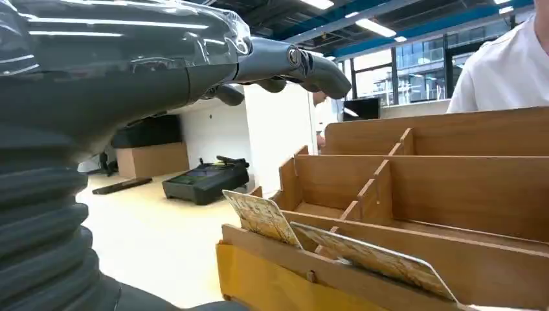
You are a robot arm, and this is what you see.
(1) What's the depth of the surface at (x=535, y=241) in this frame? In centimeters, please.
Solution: around 16.8 centimetres
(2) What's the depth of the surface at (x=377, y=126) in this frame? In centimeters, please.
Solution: around 27.4 centimetres
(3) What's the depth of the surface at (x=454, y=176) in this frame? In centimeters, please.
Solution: around 19.1 centimetres
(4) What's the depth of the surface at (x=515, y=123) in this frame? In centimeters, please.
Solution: around 19.7 centimetres
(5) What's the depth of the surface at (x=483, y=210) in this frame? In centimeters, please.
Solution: around 18.4 centimetres
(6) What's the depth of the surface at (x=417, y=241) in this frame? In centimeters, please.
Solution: around 14.3 centimetres
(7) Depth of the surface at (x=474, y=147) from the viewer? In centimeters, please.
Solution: around 21.7 centimetres
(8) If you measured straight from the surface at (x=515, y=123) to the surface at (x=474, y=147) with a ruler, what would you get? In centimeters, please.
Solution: around 3.0 centimetres
